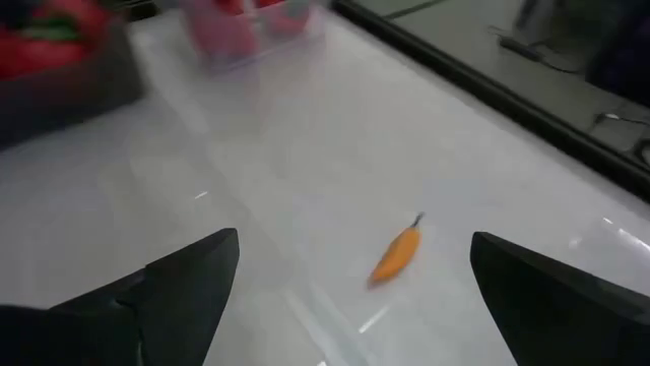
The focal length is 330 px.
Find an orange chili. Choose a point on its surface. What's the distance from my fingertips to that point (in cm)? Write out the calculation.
Where the fingertips would meet: at (357, 240), depth ≈ 10.9 cm
Orange chili: at (395, 252), depth ≈ 23.6 cm
Ahead = object depth − fingertip depth = 23.6 − 10.9 = 12.7 cm
Right of the fingertips ≈ 4.0 cm
Down from the fingertips ≈ 3.0 cm
Straight-line distance = √(ahead² + right² + down²) = √(12.7² + 4.0² + 3.0²) = 13.6 cm
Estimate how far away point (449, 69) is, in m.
0.383
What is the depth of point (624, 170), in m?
0.288
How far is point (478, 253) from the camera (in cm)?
10.1
